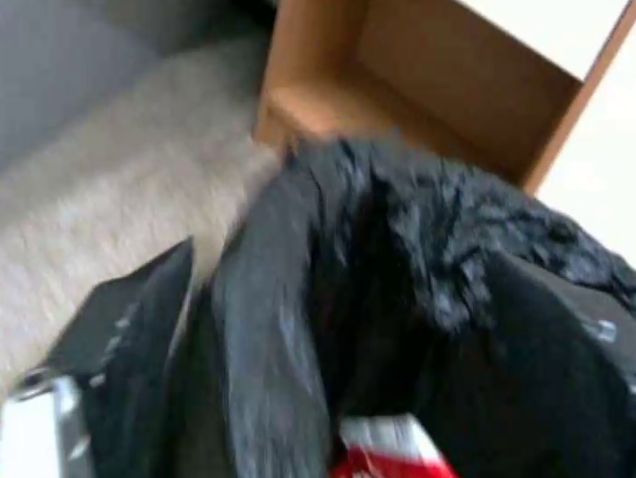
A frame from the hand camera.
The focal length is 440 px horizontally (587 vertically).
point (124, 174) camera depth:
58 cm
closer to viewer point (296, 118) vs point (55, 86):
point (55, 86)
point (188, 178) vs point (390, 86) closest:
point (188, 178)
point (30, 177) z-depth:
50 cm
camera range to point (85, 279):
46 cm
